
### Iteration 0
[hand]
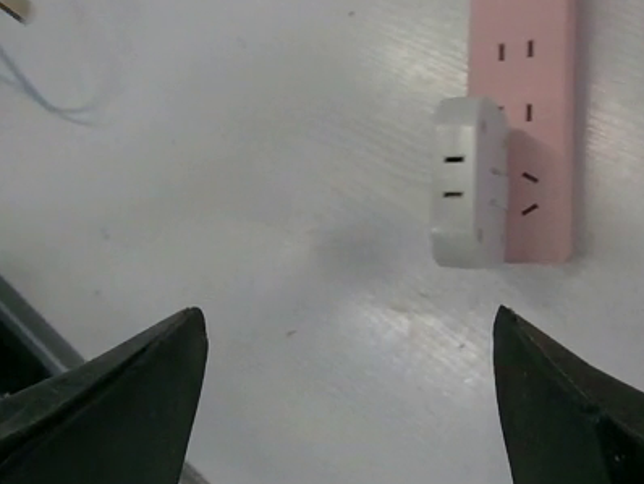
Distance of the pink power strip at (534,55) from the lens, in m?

The camera is 0.270 meters from the pink power strip at (534,55).

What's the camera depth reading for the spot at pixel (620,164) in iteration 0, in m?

About 0.273 meters.

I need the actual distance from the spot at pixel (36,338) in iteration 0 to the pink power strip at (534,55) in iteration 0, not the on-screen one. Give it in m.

Straight line: 0.393 meters.


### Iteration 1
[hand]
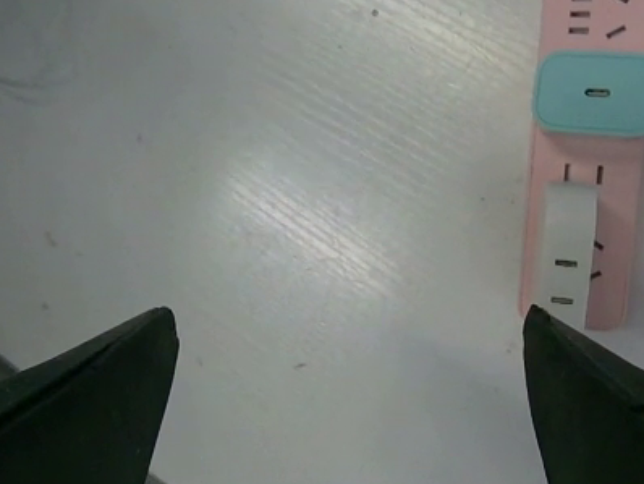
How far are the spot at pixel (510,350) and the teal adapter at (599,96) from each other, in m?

It's about 0.134 meters.

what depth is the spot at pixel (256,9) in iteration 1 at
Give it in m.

0.321 meters from the camera.


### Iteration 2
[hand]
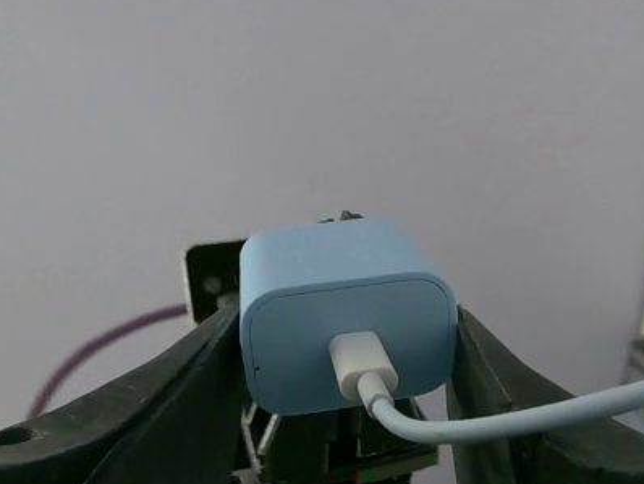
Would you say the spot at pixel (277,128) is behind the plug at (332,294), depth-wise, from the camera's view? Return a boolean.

true

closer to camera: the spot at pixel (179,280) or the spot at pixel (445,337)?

The spot at pixel (445,337), I think.

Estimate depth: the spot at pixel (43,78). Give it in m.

That's 0.598 meters.

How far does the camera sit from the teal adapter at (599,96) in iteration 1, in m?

Its depth is about 0.210 meters.


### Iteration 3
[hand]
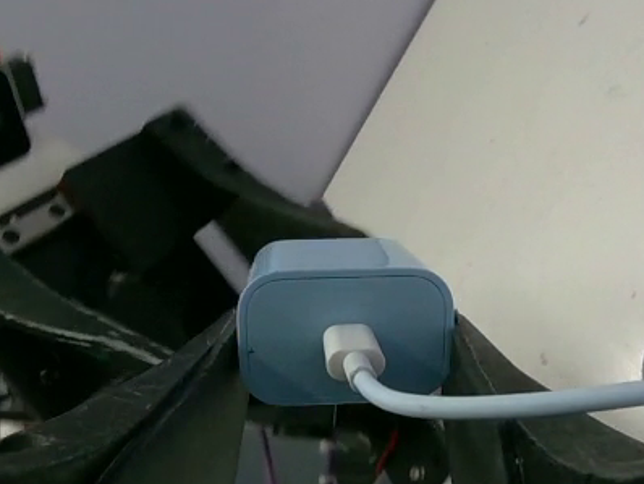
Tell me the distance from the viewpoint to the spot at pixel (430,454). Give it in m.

Close to 0.521 meters.

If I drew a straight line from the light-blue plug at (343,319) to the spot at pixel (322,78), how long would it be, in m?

Best guess: 0.624 meters.


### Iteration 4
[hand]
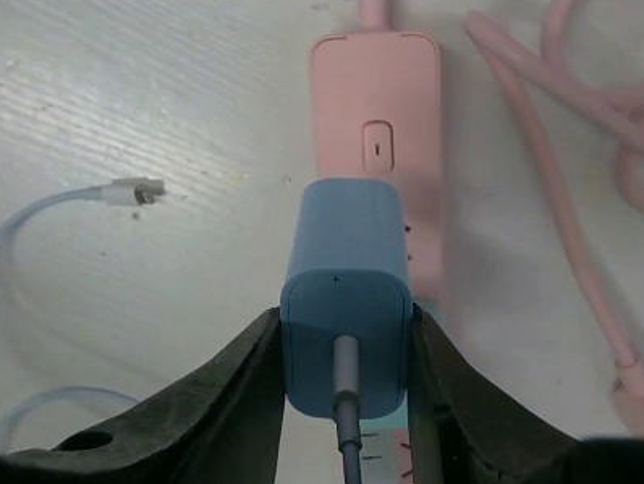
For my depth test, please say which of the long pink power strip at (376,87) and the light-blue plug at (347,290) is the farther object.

the long pink power strip

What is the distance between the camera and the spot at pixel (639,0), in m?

About 0.222 meters.

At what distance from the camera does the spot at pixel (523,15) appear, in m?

Looks like 0.227 meters.

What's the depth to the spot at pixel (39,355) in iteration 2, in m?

It's roughly 0.663 meters from the lens.

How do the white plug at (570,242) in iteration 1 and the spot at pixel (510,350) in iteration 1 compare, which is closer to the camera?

Looks like the white plug at (570,242) in iteration 1.

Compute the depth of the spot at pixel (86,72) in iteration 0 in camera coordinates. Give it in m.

It's roughly 0.468 meters from the lens.

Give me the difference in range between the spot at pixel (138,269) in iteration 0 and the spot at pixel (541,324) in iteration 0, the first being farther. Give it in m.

It's 0.142 meters deeper.

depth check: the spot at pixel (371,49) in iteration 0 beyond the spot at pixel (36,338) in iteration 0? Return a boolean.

false

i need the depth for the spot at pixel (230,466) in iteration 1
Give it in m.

I'd say 0.357 meters.

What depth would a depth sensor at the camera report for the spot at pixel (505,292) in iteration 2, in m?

I'd estimate 0.636 meters.

